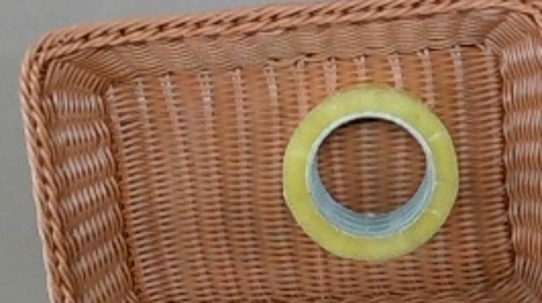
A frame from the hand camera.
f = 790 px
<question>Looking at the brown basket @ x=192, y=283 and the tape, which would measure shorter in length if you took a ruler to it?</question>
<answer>the tape</answer>
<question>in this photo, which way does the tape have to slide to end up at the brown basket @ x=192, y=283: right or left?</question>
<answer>left</answer>
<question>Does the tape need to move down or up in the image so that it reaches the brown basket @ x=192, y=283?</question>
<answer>down</answer>
